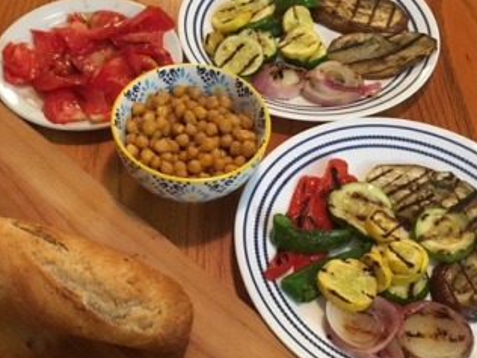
1. Camera-to-grilled vegetable platter at (311, 32) range?
A. 36.9 in B. 17.7 in
A.
2. The sliced tomato at (88, 61) — depth?
A. 35.5 in B. 52.7 in C. 23.9 in D. 16.1 in
A.
3. Estimate the real-world distance between the bowl of chickpeas at (190, 132) and the sliced tomato at (88, 61).
A. 3.8 in B. 5.9 in
B.
4. How far is the blue and white patterned bowl at (209, 88) from where the picture was taken?
A. 18.5 in B. 33.4 in
B.
